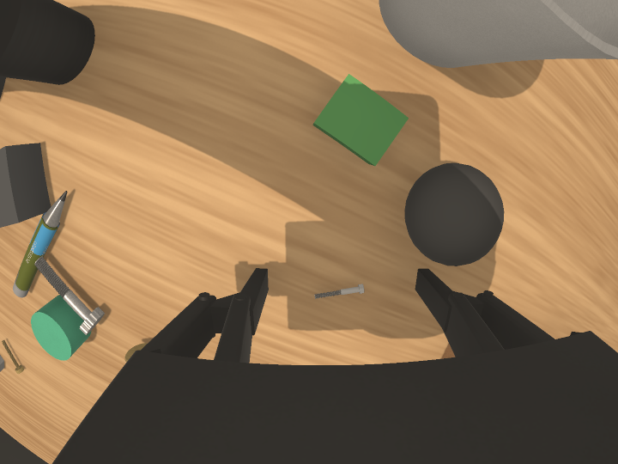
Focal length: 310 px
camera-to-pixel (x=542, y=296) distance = 6.5 inches.
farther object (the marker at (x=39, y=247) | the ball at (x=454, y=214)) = The marker.
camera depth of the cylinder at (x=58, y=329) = 5.3 inches.
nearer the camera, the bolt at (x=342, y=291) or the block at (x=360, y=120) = The block.
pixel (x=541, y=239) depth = 6.0 inches.
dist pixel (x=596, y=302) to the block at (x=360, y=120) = 9.6 inches.
